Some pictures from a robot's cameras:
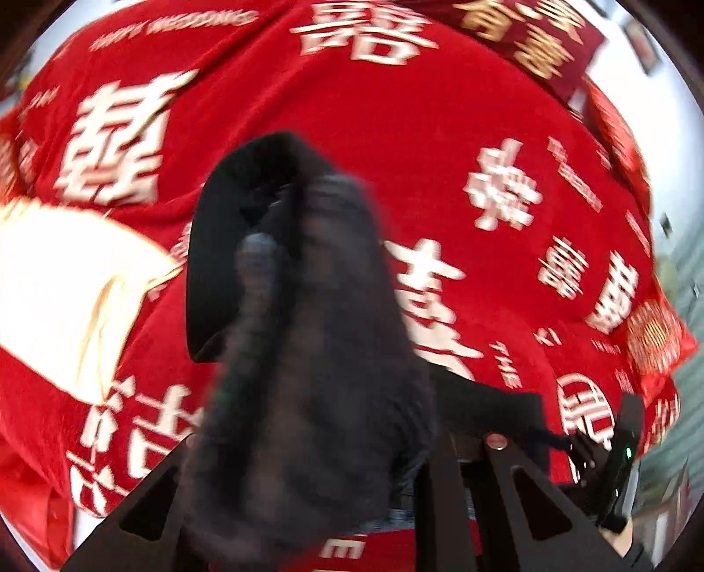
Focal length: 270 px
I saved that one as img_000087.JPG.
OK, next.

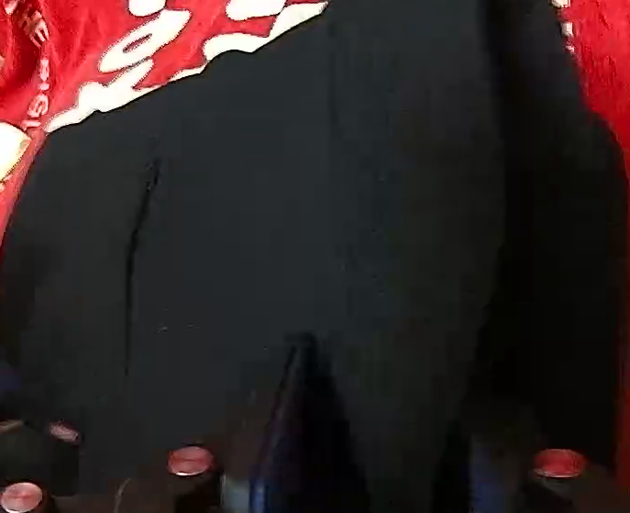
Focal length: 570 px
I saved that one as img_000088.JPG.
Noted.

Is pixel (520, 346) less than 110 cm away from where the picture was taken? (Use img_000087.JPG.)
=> Yes
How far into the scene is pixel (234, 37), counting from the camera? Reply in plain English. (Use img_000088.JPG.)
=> Pixel (234, 37) sits about 34.4 cm away.
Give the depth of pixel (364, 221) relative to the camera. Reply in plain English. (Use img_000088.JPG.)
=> Estimated at 11.6 cm.
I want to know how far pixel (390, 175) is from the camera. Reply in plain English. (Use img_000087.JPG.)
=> Looks like 43.0 cm.
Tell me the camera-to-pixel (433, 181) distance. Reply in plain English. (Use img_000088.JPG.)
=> Approximately 10.9 cm.
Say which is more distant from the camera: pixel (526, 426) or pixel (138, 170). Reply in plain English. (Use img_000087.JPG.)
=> Pixel (138, 170) sits farther back.
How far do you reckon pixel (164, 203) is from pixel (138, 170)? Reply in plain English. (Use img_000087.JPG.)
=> The distance is about 10.5 cm.
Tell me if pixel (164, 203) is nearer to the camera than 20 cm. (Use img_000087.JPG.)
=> No
